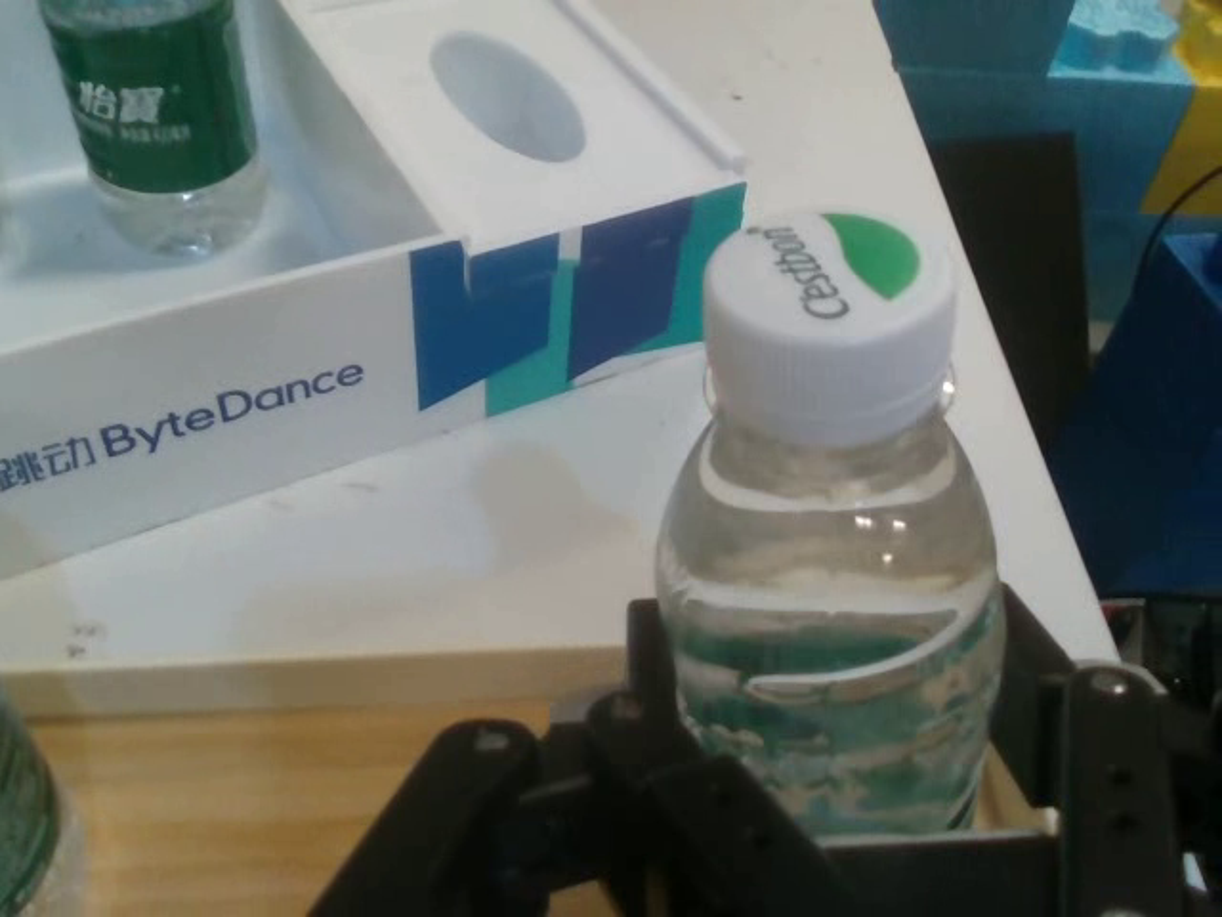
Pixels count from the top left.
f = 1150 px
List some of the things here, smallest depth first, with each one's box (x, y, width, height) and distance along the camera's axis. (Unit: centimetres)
- white cardboard box: [0, 0, 743, 577], 35.3 cm
- light blue toy block: [1056, 0, 124, 73], 110.7 cm
- light blue toy block: [901, 57, 292, 155], 115.3 cm
- light blue toy block: [1083, 212, 139, 109], 126.5 cm

